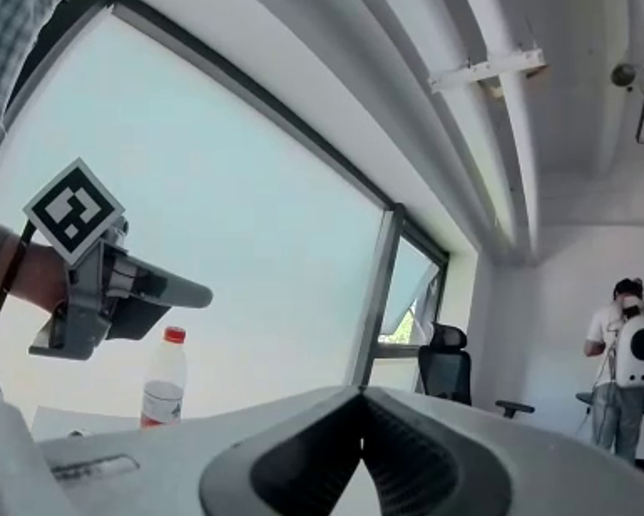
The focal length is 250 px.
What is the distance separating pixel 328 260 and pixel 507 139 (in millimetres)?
2129

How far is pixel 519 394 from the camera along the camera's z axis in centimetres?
194.6

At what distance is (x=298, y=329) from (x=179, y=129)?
3.041ft

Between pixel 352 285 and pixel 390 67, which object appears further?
pixel 352 285

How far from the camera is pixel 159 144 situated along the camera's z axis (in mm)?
736

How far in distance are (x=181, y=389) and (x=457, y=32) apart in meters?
1.21

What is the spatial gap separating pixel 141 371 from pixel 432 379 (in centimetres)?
140.4

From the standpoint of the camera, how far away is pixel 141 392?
2.353 feet

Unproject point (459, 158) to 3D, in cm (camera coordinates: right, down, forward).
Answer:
(74.1, -55.7, 120.6)

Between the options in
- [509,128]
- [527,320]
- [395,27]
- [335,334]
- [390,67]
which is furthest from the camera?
[527,320]

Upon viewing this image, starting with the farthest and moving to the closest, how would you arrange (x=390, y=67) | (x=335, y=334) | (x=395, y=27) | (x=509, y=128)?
(x=509, y=128)
(x=335, y=334)
(x=390, y=67)
(x=395, y=27)

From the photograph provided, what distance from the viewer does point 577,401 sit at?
149.5 cm

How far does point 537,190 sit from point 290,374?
1.73 metres

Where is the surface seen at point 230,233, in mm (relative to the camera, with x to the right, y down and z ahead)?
(-341, -89, 926)

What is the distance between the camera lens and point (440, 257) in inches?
77.19

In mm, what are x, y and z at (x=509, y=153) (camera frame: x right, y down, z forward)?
(1855, -1081, 2015)

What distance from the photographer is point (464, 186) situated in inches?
56.35

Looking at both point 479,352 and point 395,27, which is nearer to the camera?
point 395,27

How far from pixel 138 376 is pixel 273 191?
0.83m

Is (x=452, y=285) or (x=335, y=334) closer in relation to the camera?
(x=335, y=334)

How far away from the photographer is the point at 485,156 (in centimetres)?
107.6

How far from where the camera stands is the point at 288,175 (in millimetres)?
1072

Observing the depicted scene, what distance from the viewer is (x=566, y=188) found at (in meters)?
2.10
